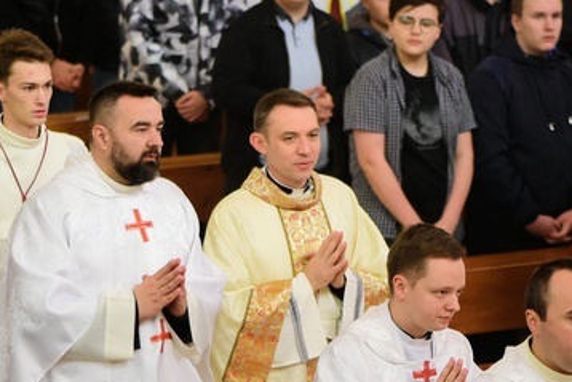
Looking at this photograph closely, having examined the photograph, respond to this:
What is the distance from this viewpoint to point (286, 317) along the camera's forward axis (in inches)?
413

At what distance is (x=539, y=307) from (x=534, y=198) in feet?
15.2

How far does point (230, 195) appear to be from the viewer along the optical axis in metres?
10.9

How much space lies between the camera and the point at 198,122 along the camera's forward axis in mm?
14908

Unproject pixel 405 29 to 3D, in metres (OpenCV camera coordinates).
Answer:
(0.47, -0.63, 12.25)

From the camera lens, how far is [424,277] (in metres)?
9.08

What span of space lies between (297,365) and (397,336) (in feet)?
4.46

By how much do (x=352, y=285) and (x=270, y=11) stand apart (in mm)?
2615

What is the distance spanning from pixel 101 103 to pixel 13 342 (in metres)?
0.80

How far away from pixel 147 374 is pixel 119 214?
0.52 m

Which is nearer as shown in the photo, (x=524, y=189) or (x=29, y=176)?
(x=29, y=176)

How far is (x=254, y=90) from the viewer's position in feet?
41.9

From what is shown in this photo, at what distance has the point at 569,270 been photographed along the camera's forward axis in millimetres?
8542

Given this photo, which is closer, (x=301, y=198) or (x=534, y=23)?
(x=301, y=198)

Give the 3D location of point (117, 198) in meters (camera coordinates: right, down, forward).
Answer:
(-0.54, 0.03, 9.97)

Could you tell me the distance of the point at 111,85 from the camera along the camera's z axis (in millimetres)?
9853

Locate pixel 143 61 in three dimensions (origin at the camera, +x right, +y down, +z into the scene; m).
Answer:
(-0.66, -0.60, 14.48)

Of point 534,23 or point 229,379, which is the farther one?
point 534,23

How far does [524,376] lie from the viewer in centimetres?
868

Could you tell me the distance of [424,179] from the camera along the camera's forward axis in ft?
41.4

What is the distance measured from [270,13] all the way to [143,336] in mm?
3292
